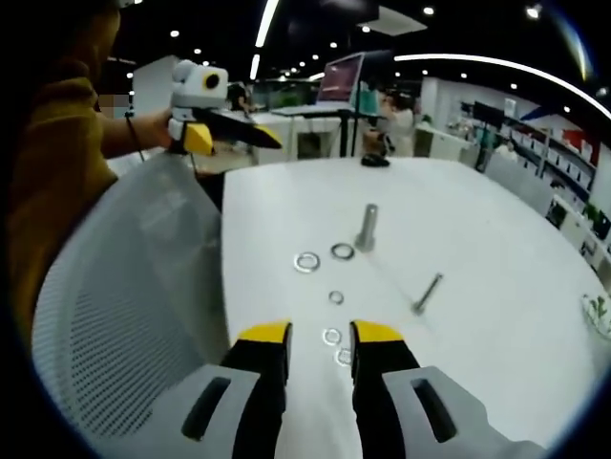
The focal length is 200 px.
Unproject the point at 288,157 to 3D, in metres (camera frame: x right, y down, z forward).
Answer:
(-0.287, -0.863, 2.189)

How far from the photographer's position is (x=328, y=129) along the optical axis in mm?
2186

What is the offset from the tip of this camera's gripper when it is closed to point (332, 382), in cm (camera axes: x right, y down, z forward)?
(1.3, 7.1, 1.8)

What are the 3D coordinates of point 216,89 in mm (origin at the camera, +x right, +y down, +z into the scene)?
(-138, -203, 208)

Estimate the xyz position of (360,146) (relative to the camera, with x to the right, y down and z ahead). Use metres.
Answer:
(0.601, -1.114, 2.407)

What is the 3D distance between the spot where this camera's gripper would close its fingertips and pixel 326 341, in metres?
0.070

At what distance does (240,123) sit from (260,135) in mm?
35

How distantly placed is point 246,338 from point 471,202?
64.3 cm

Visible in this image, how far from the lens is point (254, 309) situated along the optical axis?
0.676 feet

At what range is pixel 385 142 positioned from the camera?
2.113 m

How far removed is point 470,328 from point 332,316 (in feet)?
0.577

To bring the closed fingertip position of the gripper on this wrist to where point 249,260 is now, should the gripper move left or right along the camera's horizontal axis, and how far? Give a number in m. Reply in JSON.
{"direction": "left", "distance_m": 0.092}

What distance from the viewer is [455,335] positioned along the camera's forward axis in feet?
0.554

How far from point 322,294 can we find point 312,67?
234.23 inches

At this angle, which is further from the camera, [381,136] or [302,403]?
[381,136]

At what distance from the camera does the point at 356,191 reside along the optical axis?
1.492ft

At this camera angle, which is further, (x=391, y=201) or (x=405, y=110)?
(x=405, y=110)

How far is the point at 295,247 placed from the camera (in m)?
0.293

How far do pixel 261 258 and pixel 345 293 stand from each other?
0.402ft

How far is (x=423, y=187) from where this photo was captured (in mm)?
507

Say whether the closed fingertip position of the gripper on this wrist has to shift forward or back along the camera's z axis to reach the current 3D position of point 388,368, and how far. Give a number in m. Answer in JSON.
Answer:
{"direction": "back", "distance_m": 0.063}

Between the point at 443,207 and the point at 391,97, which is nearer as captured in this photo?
the point at 443,207

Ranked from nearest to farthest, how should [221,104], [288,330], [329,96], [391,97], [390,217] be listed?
[288,330] < [221,104] < [390,217] < [329,96] < [391,97]

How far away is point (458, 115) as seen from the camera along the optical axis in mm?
3522

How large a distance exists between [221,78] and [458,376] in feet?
1.540

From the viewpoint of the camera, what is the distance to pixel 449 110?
373.4 centimetres

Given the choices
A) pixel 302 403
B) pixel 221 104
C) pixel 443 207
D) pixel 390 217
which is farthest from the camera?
pixel 443 207
